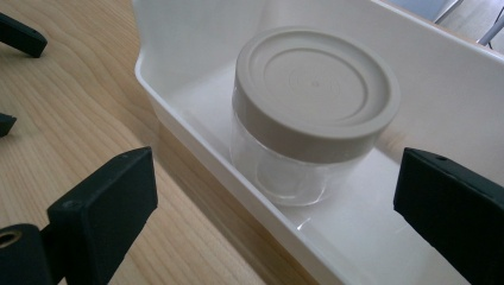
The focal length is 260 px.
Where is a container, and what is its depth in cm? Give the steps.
Position in the image: (315, 94)
Edge pixels: (238, 57), (360, 157)
Size in the image = sqrt((360 - 238)**2 + (157 - 57)**2) = 158 px
Physical size ~ 7.3 cm
Distance = focal length * physical size / size in the image = 260 * 7.3 / 158 = 12.0 cm
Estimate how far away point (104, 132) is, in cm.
20.1
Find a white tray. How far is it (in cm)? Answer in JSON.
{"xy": [351, 240], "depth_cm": 16.8}
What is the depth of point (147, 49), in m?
0.18
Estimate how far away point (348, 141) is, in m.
0.10
